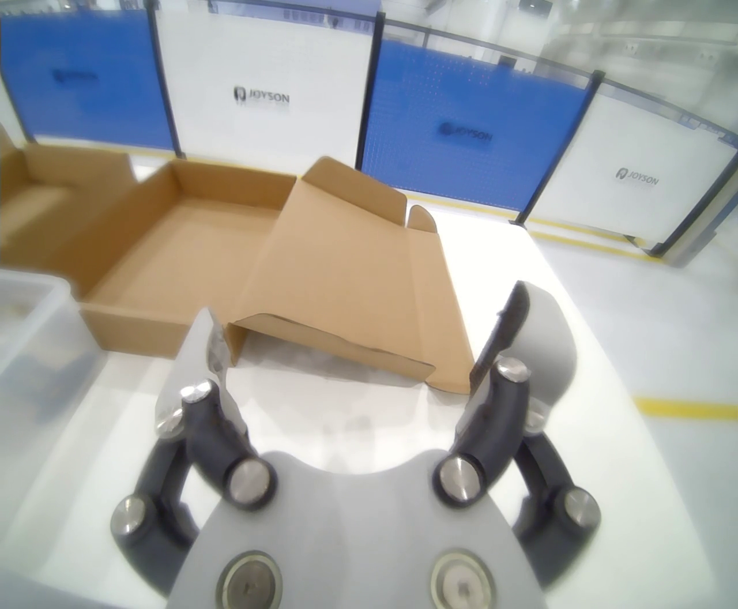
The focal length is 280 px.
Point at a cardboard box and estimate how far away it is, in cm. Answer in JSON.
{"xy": [319, 260], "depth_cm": 34.1}
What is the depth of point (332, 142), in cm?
214.8
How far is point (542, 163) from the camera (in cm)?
214.2
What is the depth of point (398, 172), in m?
2.261
